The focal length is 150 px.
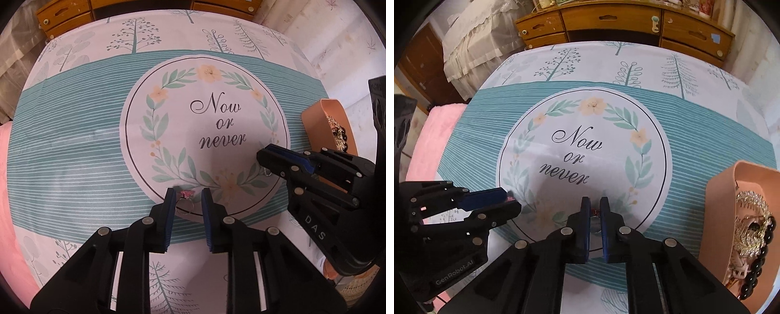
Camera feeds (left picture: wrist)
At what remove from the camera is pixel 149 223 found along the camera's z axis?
0.250ft

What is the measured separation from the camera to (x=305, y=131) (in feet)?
0.570

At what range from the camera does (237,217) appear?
0.434ft

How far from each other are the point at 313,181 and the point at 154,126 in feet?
0.476

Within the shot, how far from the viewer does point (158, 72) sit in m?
0.156

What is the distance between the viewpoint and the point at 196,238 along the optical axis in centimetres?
12.2

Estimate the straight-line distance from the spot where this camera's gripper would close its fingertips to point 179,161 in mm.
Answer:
28

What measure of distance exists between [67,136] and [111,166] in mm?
69

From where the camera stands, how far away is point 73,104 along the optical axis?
13.2 cm

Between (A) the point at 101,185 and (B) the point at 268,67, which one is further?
(B) the point at 268,67

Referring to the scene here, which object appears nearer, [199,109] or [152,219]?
[152,219]

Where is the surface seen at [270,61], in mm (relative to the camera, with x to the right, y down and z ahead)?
(145, -160, 198)

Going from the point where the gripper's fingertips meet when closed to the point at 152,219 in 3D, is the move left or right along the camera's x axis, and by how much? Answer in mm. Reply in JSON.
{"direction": "left", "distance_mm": 21}

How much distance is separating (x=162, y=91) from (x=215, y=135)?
0.075 meters

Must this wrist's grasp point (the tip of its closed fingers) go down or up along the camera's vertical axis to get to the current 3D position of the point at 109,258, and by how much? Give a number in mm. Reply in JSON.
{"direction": "down", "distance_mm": 17}

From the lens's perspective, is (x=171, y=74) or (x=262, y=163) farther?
(x=171, y=74)

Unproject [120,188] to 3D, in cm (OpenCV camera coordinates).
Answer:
(-6.3, 3.3, 12.3)

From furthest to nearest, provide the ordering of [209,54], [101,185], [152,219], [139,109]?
[209,54], [139,109], [101,185], [152,219]

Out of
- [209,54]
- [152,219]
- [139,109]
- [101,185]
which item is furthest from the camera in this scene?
[209,54]

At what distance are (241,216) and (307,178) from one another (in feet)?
0.253

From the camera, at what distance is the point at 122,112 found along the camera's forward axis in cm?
13.9

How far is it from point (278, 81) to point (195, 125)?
167mm

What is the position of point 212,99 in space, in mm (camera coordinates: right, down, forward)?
(26, -58, 157)

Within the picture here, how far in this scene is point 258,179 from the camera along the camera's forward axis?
0.474ft

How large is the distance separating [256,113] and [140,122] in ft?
0.437

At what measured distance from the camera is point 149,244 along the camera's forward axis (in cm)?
6.7

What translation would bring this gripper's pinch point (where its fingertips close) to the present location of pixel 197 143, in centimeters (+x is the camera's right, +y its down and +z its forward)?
(0.8, -4.3, 1.2)
